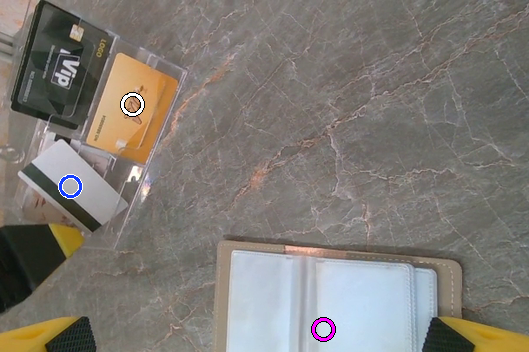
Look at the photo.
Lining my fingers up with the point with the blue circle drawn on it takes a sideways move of 18 cm left.
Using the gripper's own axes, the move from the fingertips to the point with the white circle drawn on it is 11 cm left, 2 cm up and 24 cm forward.
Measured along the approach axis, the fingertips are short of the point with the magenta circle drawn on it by 8 cm.
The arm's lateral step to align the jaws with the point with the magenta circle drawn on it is 4 cm right.
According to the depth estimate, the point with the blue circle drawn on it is 32 cm from the camera.
